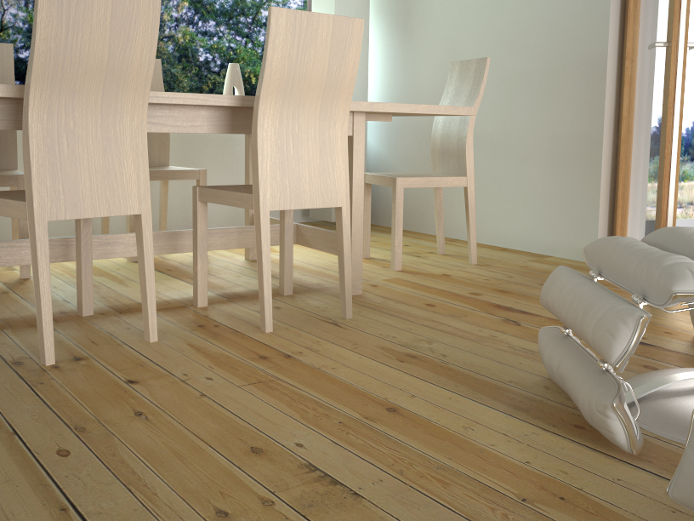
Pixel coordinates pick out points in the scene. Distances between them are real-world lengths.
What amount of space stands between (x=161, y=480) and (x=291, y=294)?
159 centimetres

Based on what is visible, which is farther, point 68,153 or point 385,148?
point 385,148

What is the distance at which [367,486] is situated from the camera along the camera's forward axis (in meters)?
1.41

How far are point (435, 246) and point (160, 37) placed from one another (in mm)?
2333

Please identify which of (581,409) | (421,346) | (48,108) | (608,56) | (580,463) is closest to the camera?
(580,463)

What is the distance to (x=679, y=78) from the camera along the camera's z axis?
2.82 meters

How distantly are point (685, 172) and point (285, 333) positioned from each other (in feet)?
66.4

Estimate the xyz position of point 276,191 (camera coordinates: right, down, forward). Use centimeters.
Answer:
(-23, -22, 243)

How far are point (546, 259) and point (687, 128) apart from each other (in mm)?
18350

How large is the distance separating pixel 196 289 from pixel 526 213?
211 centimetres

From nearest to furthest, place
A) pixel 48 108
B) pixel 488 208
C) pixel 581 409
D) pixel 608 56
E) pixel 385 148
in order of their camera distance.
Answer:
pixel 581 409 < pixel 48 108 < pixel 608 56 < pixel 488 208 < pixel 385 148

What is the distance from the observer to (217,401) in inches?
72.1

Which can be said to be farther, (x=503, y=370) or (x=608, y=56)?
(x=608, y=56)

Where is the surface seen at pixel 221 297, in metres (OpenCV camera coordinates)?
(-0.48, 0.14, 2.94)

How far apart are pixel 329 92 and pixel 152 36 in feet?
1.97

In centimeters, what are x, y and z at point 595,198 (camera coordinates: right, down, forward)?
(126, -31, 377)

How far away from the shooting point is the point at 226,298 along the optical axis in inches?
115

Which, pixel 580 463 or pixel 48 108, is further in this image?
pixel 48 108

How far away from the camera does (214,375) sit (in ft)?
6.62

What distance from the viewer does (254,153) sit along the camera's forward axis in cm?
239

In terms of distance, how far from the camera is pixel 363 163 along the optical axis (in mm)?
2928

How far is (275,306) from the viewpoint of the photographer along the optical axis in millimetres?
2807

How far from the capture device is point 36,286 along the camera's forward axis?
2074 mm
